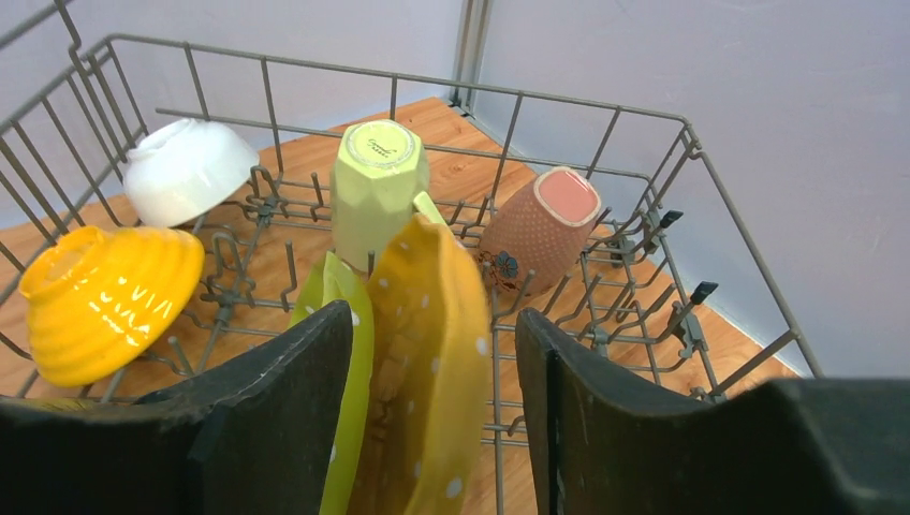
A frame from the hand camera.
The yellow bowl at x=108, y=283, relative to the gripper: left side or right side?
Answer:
Left.
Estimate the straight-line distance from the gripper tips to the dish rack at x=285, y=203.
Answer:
34.6 centimeters.
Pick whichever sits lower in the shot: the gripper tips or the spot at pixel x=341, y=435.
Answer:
The spot at pixel x=341, y=435.
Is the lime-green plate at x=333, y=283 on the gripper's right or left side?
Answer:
Left.
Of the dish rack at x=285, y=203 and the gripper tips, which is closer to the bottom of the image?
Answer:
The gripper tips.
